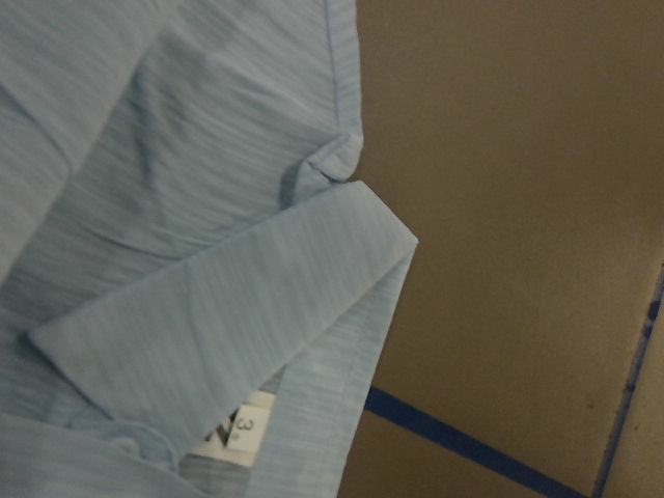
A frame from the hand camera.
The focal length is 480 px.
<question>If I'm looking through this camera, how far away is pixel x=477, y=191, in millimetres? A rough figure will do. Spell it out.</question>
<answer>two hundred thirty millimetres</answer>
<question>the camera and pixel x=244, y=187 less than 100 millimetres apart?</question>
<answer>nope</answer>
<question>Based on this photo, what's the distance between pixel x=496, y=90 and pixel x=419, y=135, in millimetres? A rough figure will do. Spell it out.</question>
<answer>fifty-seven millimetres</answer>
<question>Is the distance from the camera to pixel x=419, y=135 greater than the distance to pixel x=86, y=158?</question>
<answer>yep</answer>
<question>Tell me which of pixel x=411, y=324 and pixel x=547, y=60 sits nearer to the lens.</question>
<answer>pixel x=411, y=324</answer>
